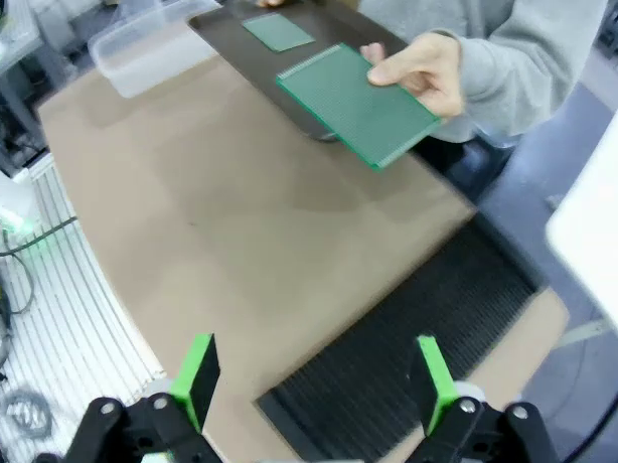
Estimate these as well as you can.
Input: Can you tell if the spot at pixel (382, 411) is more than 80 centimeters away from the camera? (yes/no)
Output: no
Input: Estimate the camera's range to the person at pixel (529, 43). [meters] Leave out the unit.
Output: 0.420
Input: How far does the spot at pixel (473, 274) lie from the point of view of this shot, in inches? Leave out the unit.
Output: 21.6
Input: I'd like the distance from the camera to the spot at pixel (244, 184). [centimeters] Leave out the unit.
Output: 63.7
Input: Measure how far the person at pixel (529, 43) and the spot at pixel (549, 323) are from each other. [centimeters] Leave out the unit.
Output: 47.2
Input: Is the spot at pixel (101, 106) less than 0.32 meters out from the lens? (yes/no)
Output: no
